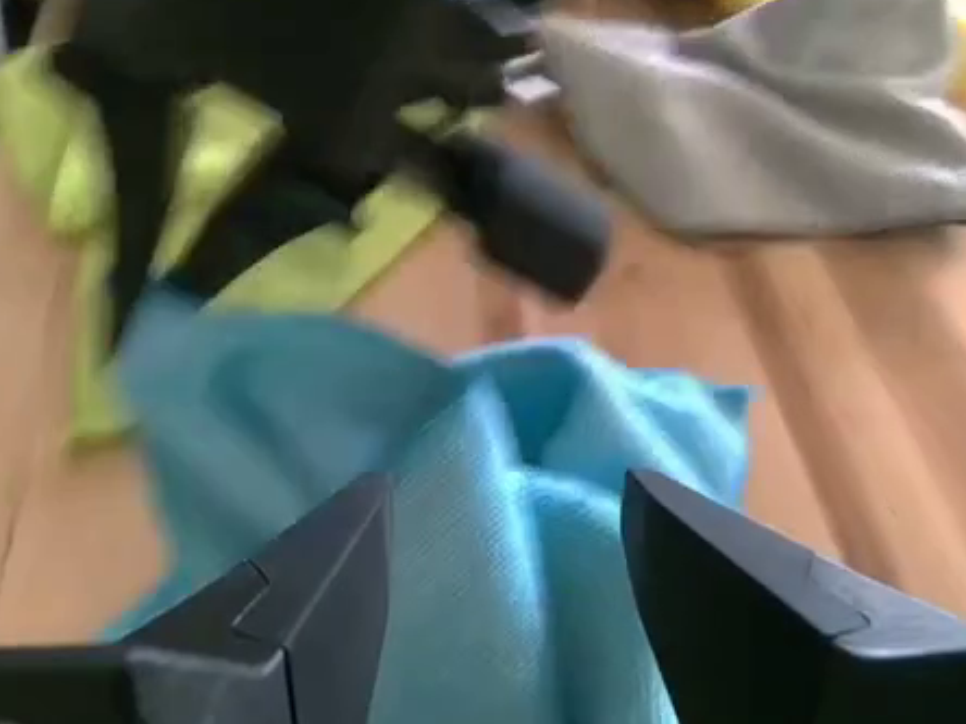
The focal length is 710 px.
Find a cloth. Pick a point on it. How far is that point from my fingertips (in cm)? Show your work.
Where the fingertips would meet: pixel (512, 498), depth ~ 10.9 cm
Cloth: pixel (766, 122), depth ~ 30.8 cm
Ahead = object depth - fingertip depth = 30.8 - 10.9 = 19.9 cm
Right of the fingertips ~ 13.2 cm
Down from the fingertips ~ -13.1 cm
Straight-line distance = sqrt(ahead**2 + right**2 + down**2) = sqrt(19.9**2 + 13.2**2 + (-13.1)**2) = 27.2 cm
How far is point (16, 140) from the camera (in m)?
0.328
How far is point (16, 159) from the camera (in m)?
0.322
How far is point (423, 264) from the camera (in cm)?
29.4
